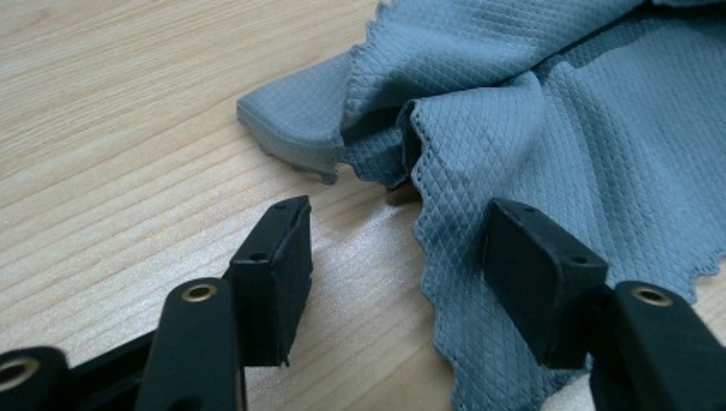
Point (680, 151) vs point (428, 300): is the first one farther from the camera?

Yes.

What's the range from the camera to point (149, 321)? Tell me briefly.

Point (149, 321) is at a depth of 10.1 centimeters.

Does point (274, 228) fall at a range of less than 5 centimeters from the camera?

No.

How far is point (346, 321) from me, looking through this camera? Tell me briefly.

Relative to the camera, point (346, 321) sits at a depth of 10.1 centimeters.

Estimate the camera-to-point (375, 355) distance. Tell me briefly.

Seen from the camera, point (375, 355) lies at a depth of 9.7 centimeters.

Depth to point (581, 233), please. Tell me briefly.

Point (581, 233) has a depth from the camera of 9.9 centimeters.

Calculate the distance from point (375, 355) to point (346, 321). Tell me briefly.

The segment joining point (375, 355) and point (346, 321) has a length of 1.2 centimeters.

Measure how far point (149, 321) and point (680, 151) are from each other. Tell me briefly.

The distance of point (149, 321) from point (680, 151) is about 16.7 centimeters.

